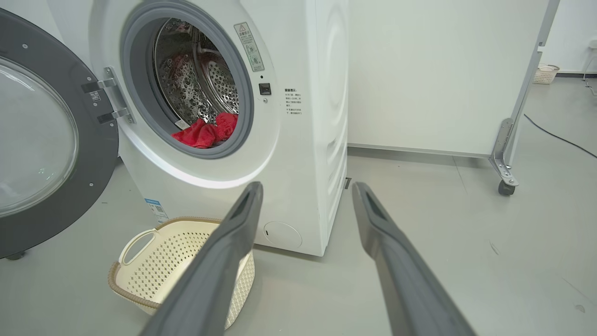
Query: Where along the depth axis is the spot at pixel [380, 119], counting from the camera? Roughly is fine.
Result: 93 cm
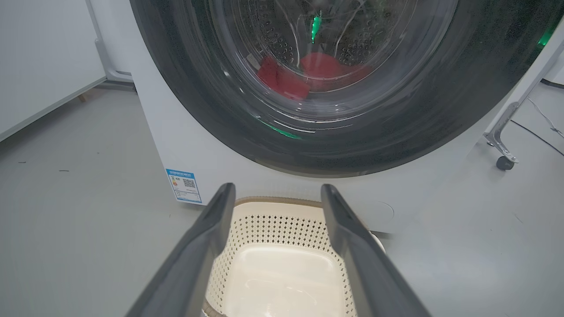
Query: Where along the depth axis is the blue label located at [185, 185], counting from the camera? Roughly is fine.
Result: 51 cm
